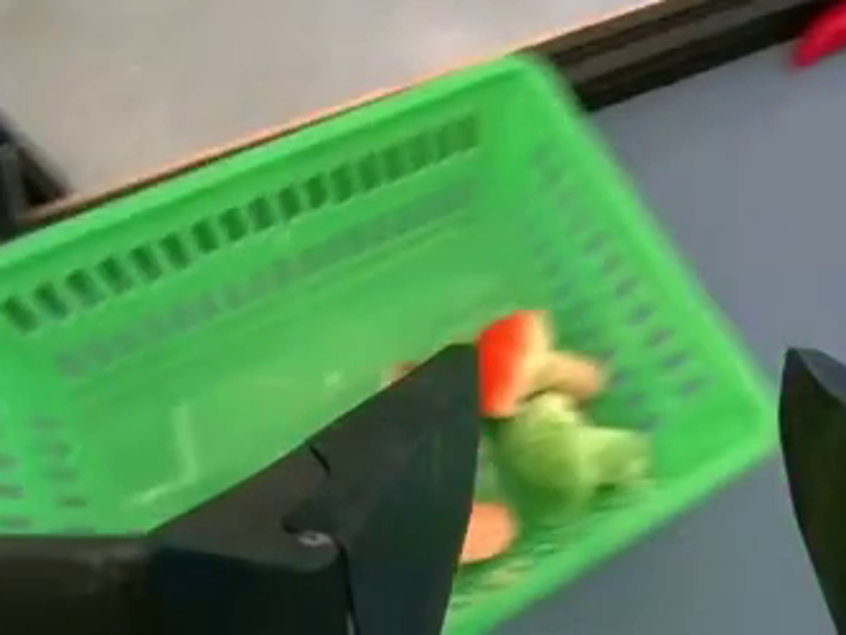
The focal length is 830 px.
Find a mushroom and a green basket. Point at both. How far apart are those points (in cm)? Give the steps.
Mushroom: pixel (524, 367), depth ~ 20.7 cm
Green basket: pixel (130, 354), depth ~ 21.0 cm
Difference across the image ~ 10.1 cm
Depth difference = 21.0 - 20.7 = 0.3 cm
Total distance = sqrt(difference across the image**2 + depth difference**2) = sqrt(10.1**2 + 0.3**2) = 10.1 cm
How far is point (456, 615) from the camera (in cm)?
15.6
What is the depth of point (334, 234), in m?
0.218
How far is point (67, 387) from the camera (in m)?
0.204
